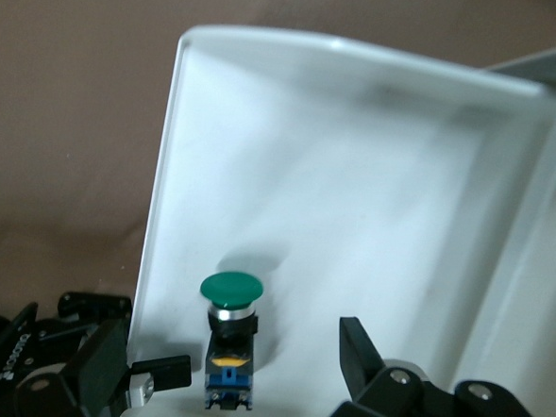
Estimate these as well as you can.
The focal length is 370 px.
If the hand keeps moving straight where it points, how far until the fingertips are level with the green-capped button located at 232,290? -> About 6.0 centimetres, forward only.
